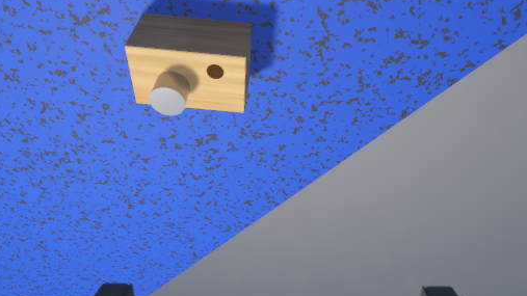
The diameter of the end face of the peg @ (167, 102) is 21 millimeters.
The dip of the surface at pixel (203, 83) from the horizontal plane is 0°.
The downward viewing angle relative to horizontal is 45°.
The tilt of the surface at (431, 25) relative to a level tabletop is 0°.
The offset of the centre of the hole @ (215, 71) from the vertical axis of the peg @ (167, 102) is 29 millimeters.
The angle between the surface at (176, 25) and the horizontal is 90°.
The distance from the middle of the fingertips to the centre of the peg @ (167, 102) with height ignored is 72 millimeters.
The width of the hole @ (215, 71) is 10 millimeters.
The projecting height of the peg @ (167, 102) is 16 millimeters.
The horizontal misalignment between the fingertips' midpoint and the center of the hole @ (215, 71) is 44 millimeters.
